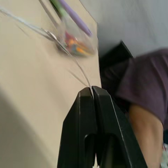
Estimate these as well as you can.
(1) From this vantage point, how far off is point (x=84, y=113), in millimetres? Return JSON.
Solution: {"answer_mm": 66}
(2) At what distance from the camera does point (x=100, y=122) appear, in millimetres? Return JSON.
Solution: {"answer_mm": 63}
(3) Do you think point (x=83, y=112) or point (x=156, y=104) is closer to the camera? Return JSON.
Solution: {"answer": "point (x=83, y=112)"}
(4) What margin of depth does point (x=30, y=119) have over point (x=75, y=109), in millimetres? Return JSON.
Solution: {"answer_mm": 91}
